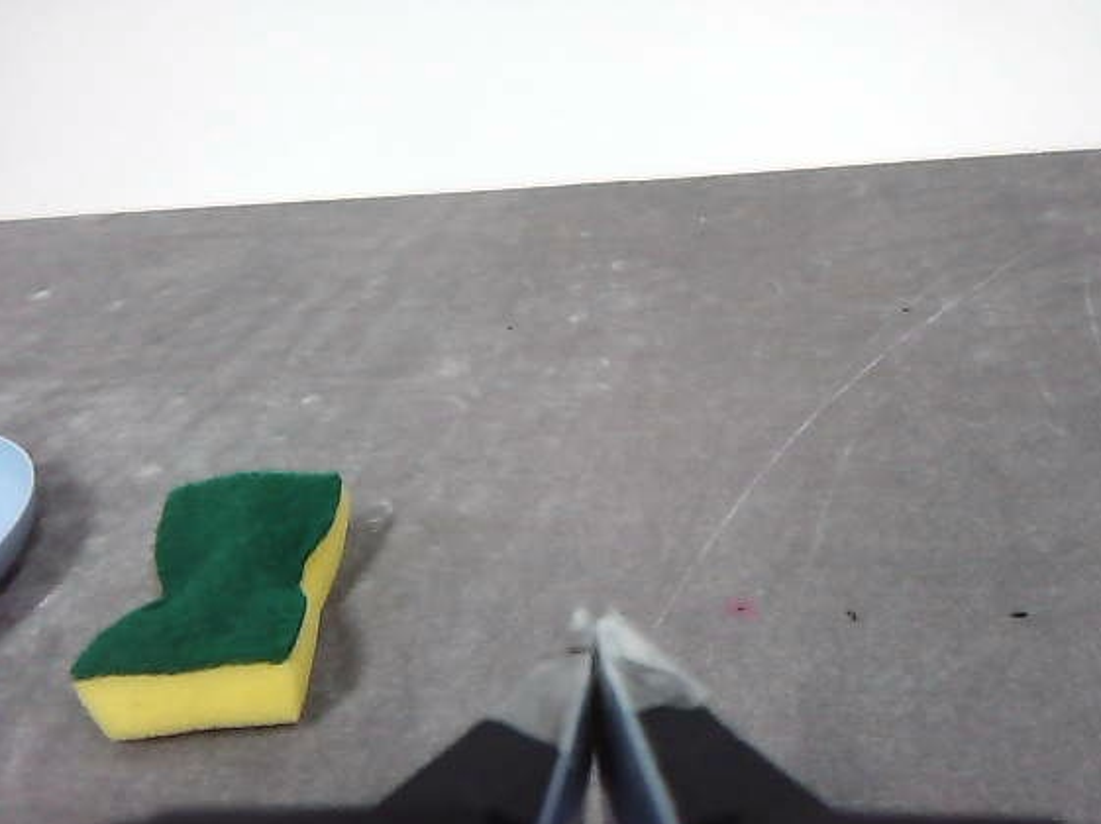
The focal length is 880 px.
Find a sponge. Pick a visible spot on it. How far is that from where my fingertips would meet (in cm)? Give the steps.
Where the fingertips would meet: pixel (595, 638), depth ≈ 13.4 cm
Sponge: pixel (216, 656), depth ≈ 27.8 cm
Ahead = object depth − fingertip depth = 27.8 − 13.4 = 14.4 cm
Right of the fingertips ≈ -11.9 cm
Down from the fingertips ≈ 3.3 cm
Straight-line distance = √(ahead² + right² + down²) = √(14.4² + (-11.9)² + 3.3²) = 19.0 cm
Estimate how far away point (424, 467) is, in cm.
40.7
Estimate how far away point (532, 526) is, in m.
0.361
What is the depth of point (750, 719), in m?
0.269
